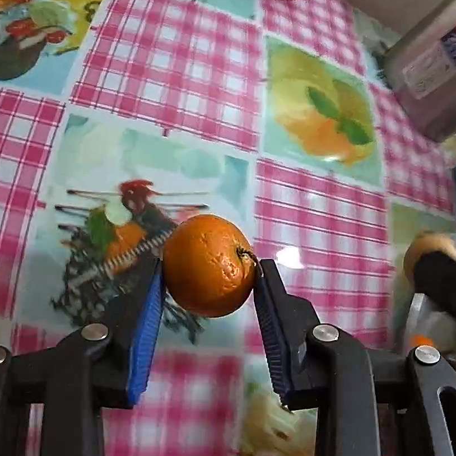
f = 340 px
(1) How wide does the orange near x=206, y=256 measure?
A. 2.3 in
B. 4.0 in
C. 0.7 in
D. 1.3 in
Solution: D. 1.3 in
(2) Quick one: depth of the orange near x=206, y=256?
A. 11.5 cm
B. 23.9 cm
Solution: A. 11.5 cm
